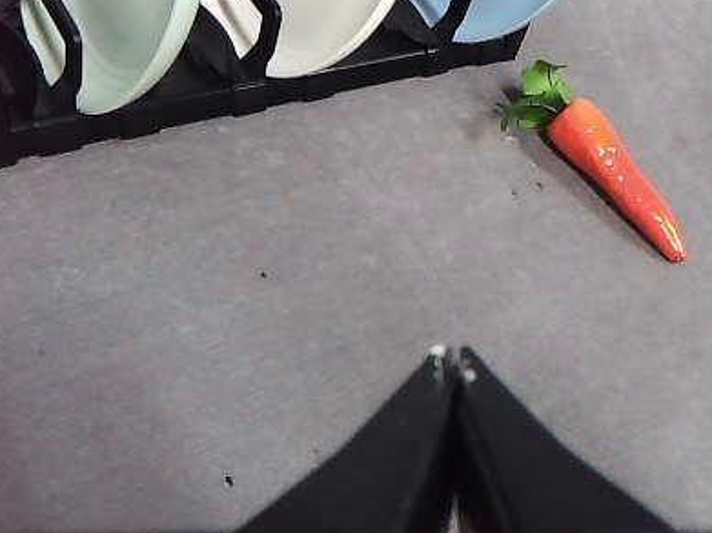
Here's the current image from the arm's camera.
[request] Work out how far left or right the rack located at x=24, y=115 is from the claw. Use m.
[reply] Left 0.240 m.
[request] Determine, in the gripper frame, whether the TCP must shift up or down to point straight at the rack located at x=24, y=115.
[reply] Down.
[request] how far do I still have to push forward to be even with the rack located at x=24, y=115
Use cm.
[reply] 34.1 cm.
